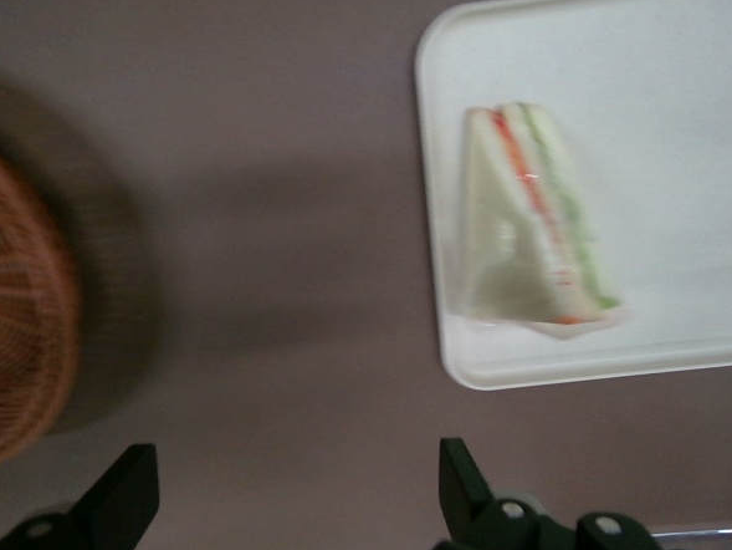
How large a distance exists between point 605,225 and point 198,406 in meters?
0.349

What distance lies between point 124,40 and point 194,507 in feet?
1.269

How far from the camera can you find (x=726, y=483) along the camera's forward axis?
16.18 inches

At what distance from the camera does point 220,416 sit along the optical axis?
0.406m

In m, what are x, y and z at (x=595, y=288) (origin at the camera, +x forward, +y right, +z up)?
(0.355, 0.171, -0.010)

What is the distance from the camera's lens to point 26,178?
342 mm

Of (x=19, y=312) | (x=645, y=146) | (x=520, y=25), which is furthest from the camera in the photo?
(x=19, y=312)

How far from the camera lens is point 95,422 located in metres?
0.411

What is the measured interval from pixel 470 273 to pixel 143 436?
0.310 meters

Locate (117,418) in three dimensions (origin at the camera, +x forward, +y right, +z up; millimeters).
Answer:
(409, -212, -123)

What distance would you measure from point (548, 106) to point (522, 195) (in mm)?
60

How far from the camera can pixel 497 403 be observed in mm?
393

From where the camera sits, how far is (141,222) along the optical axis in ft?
1.153

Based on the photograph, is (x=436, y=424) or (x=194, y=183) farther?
(x=436, y=424)

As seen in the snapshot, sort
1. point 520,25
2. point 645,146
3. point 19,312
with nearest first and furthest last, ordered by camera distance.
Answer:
point 520,25 < point 645,146 < point 19,312

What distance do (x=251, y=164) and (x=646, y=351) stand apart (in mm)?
330

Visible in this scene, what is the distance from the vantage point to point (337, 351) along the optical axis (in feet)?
1.255

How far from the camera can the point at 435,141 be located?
32.4 centimetres

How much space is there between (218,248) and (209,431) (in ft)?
0.541

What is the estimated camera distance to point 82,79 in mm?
321

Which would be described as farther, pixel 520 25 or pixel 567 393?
pixel 567 393

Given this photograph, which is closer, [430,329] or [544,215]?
[544,215]

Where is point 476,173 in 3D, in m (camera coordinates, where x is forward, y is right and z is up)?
(0.330, 0.076, 0.069)
